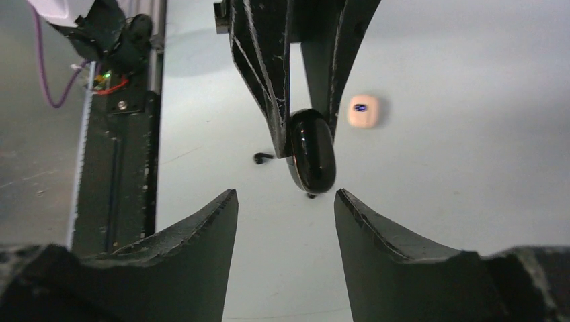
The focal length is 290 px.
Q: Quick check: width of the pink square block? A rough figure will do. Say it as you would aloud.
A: Five centimetres.
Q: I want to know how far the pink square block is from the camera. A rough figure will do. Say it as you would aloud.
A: Forty-three centimetres.
